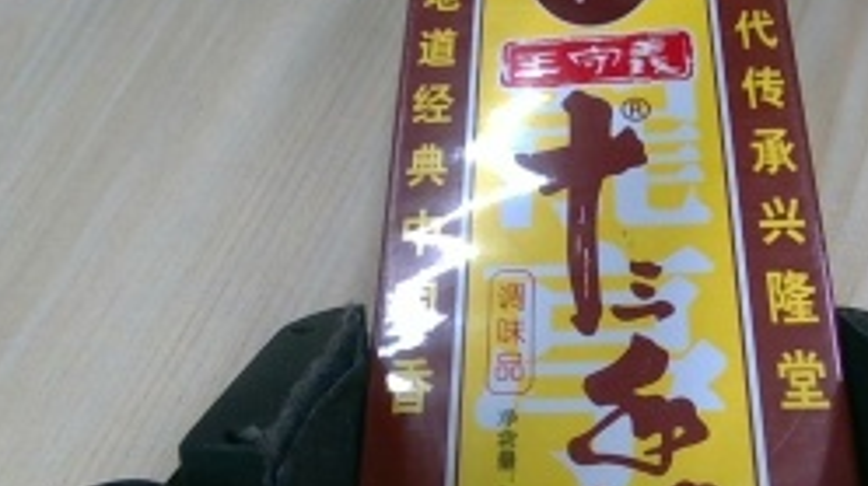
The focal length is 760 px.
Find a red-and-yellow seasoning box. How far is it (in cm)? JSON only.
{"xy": [603, 222], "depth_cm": 8.8}
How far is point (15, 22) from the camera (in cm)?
16.1
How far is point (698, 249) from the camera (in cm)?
9.0
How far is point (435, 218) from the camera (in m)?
0.091
